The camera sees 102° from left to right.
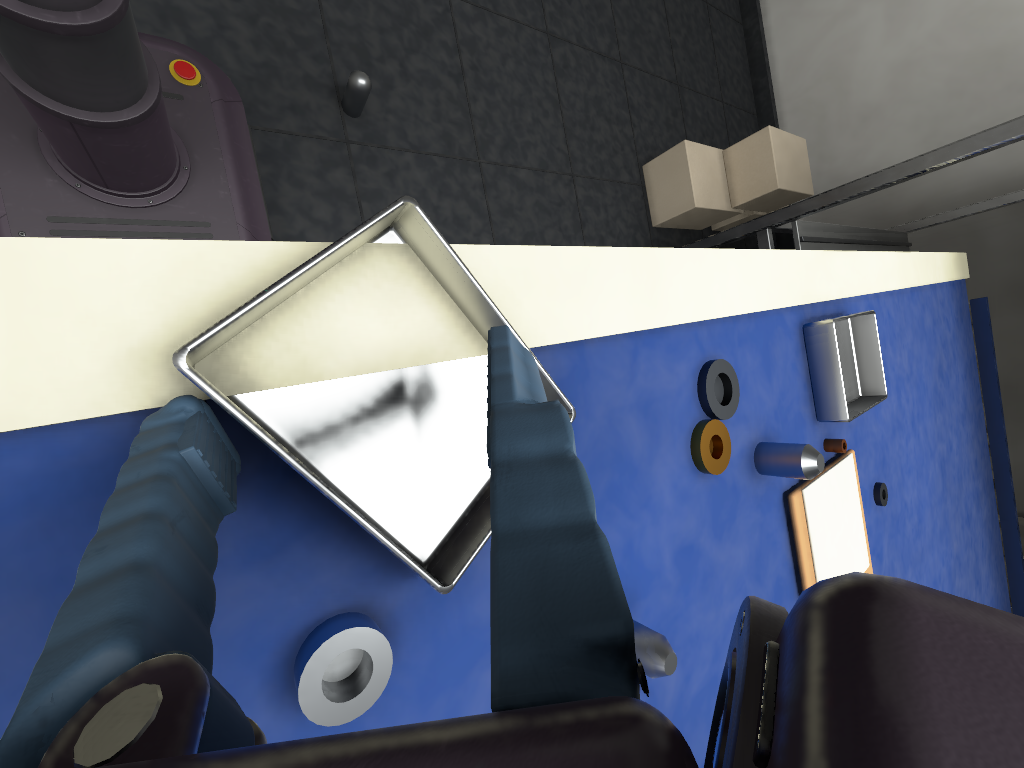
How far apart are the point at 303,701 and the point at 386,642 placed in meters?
0.039

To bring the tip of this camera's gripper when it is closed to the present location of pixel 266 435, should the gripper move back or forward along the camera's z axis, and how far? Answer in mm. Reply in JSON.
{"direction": "back", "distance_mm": 27}

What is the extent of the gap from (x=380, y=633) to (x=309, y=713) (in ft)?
0.131

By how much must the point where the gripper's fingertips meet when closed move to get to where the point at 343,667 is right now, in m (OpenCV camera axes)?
(-0.076, 0.153, 0.014)

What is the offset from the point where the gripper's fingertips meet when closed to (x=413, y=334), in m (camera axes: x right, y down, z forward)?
(-0.047, -0.018, 0.041)

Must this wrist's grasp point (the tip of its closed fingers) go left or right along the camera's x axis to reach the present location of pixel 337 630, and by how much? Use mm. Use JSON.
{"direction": "left", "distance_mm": 73}

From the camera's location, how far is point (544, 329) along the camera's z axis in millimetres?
287

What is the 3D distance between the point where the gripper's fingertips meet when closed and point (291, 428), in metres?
0.103

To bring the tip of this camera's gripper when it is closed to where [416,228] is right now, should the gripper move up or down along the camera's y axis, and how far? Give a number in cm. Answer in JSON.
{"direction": "up", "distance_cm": 7.4}

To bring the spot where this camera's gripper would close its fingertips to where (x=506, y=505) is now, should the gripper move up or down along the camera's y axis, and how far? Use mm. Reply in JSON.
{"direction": "down", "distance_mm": 35}

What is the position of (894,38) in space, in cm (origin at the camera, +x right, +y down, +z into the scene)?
(192.1, -173.6, 206.5)

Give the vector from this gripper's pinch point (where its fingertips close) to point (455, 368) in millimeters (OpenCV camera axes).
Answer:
(-25, 0, 56)

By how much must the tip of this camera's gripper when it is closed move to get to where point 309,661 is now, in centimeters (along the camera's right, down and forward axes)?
(-8.2, 13.4, -0.9)

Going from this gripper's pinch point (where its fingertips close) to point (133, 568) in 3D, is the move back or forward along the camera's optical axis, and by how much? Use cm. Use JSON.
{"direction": "back", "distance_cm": 10.1}

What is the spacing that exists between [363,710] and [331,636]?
0.041 metres

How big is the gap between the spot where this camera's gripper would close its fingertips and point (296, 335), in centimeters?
9.8

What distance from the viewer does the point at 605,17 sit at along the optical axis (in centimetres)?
180.2

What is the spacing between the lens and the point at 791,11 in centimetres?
237.8

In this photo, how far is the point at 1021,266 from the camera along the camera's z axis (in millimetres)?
1867

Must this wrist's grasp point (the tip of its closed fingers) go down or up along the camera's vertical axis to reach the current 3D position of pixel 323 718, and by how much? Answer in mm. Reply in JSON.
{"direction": "down", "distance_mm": 161}
